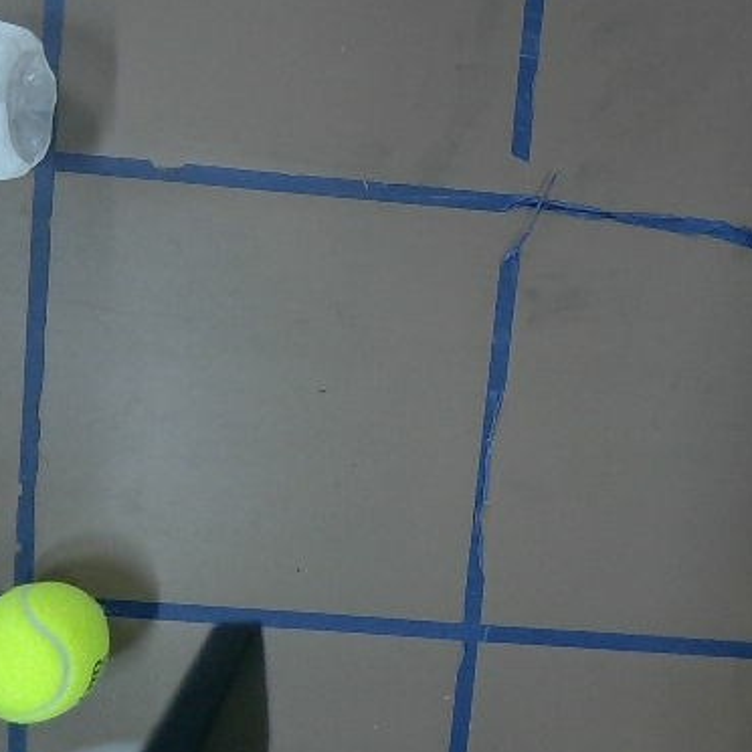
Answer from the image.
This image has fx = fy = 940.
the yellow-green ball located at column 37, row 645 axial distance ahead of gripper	0.277 metres.
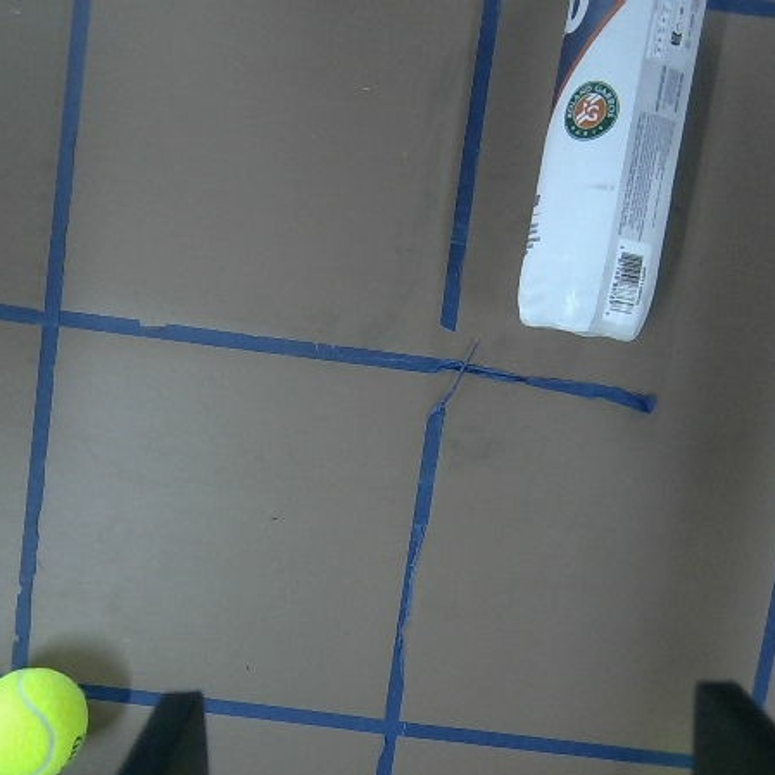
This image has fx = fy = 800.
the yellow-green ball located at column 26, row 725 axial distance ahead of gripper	0.285 metres.
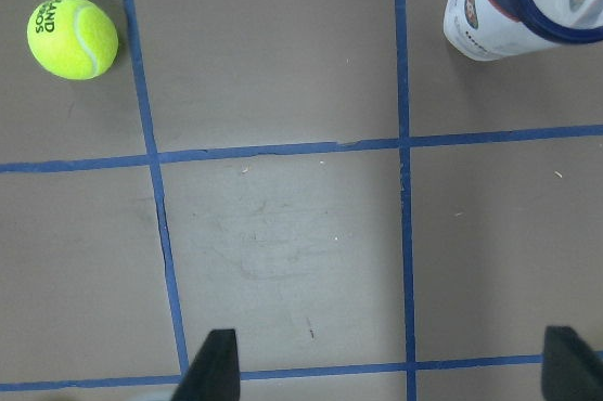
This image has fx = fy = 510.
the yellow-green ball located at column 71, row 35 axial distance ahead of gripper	0.267 metres.
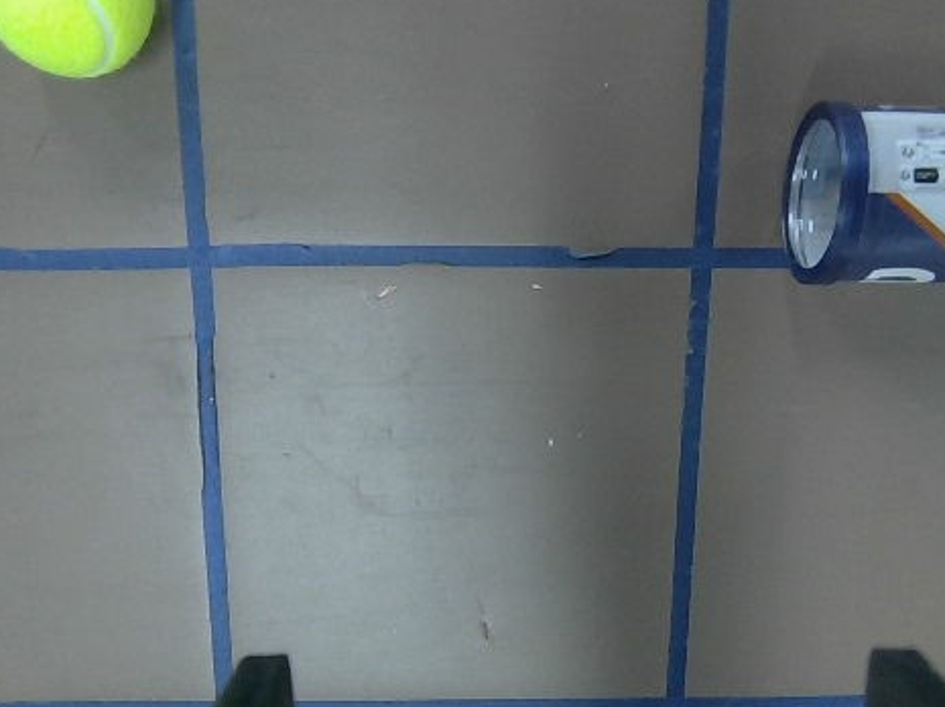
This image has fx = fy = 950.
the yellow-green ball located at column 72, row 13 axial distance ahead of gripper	0.247 metres.
